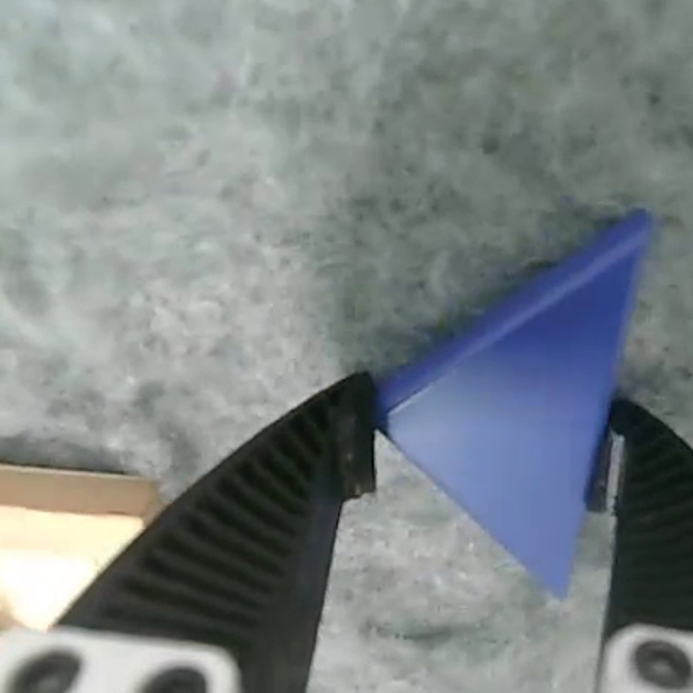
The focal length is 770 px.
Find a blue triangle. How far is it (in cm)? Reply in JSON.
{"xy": [531, 388], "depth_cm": 10.6}
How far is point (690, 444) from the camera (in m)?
0.119
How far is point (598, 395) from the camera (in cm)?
10.7
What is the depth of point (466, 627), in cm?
13.9
